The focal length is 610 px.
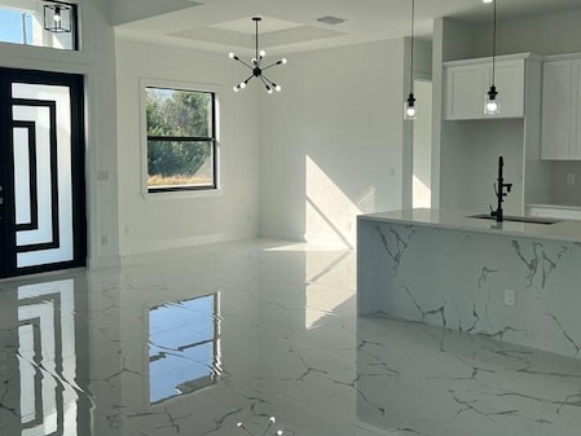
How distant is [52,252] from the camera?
23.7 ft

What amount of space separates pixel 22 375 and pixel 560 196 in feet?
18.0

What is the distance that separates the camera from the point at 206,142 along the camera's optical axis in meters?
9.36

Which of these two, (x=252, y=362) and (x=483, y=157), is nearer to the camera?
(x=252, y=362)

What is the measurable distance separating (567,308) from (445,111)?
303 cm

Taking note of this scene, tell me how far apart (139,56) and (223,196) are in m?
2.49

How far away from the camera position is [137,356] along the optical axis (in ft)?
14.5

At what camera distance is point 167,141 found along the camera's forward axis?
8.90 m

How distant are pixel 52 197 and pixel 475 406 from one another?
5433 millimetres

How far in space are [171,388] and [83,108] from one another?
4.52 m

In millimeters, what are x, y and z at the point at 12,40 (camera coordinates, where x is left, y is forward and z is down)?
(2998, 6519, -1915)

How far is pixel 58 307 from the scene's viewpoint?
18.8ft

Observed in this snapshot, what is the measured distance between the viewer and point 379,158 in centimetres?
837

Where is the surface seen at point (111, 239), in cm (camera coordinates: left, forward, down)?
(221, 761, 27)

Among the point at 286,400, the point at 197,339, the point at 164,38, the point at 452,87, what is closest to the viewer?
the point at 286,400

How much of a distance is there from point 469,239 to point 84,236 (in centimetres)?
473

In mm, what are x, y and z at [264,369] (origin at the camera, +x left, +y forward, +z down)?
(170, 4102, 1004)

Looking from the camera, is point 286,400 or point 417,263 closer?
point 286,400

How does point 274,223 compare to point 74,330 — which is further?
point 274,223

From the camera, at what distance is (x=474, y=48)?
23.0ft

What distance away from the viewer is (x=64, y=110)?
7.14 metres

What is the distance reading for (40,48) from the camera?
6717 millimetres

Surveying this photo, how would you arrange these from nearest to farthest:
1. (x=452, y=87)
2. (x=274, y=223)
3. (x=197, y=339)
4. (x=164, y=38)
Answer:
1. (x=197, y=339)
2. (x=452, y=87)
3. (x=164, y=38)
4. (x=274, y=223)
